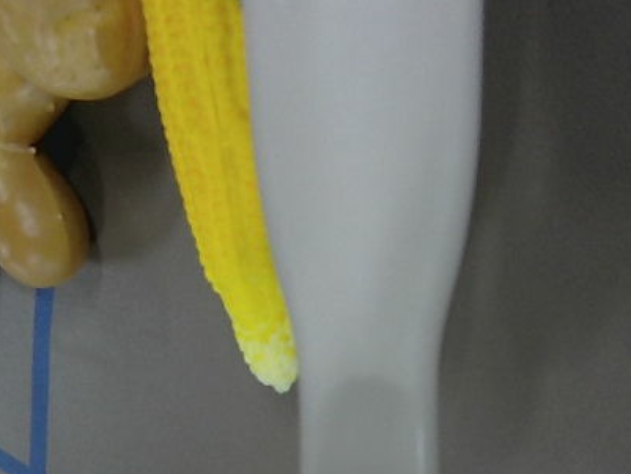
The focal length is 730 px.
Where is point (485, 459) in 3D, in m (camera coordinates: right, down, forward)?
(0.047, 0.061, 0.199)

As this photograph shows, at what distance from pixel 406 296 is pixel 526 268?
9.0cm

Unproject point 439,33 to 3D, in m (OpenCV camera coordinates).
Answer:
(0.017, -0.028, 0.105)

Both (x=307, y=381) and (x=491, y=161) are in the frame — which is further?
(x=491, y=161)

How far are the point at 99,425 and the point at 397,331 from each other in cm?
20.8

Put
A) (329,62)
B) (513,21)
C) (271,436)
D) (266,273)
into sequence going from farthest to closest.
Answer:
(271,436)
(513,21)
(266,273)
(329,62)

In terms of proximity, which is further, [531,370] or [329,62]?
[531,370]

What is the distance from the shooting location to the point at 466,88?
108 mm

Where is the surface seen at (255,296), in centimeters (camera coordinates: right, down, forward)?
(-1.3, 1.3, 16.2)

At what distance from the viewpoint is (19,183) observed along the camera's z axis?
0.24 metres

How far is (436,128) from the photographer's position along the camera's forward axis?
10.5 cm

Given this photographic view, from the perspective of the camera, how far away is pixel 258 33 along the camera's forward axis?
112 millimetres

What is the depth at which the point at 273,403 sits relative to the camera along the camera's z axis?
0.23 meters

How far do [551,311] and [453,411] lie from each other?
0.04 meters

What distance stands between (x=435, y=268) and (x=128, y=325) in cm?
18.1

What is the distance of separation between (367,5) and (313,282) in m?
0.04

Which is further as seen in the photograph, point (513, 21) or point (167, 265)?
point (167, 265)

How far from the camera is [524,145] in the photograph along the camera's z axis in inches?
7.19

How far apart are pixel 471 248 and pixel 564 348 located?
0.04 m

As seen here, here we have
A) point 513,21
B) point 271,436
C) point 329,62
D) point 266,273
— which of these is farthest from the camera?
point 271,436

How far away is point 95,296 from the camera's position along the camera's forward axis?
0.27 meters

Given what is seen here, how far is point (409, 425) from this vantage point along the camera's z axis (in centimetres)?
10.6

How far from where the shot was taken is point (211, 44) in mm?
156
